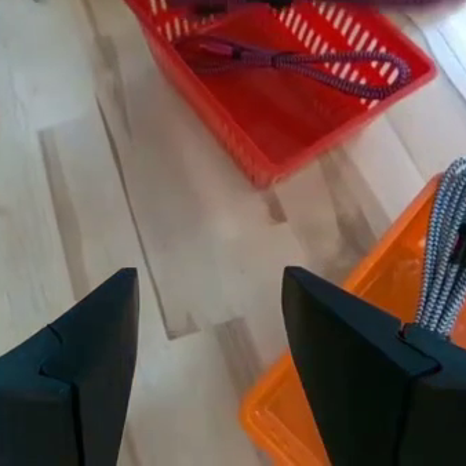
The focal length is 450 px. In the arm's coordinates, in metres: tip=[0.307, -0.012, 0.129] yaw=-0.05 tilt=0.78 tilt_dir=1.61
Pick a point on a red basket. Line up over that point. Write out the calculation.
Red basket: at (277, 116)
Spot straight below the gripper: (222, 356)
Offset right in the picture ~ 0.041 m
Offset up in the picture ~ 0.148 m
Picture right, in the arm's axes = (cos(yaw), sin(yaw)) = (cos(-0.05), sin(-0.05)) = (0.999, -0.050)
Picture up, in the arm's axes = (-sin(yaw), cos(yaw)) = (0.050, 0.999)
Move = offset right * picture right + offset up * picture up = 0.041 * (0.999, -0.050) + 0.148 * (0.050, 0.999) = (0.048, 0.146) m
Target = tip + move = (0.307, -0.012) + (0.048, 0.146) = (0.355, 0.134) m
Distance to move = sqrt(0.048**2 + 0.146**2) = 0.154 m
Lined up before moving (within 0.02 m)? 0.154 >= 0.02, so no
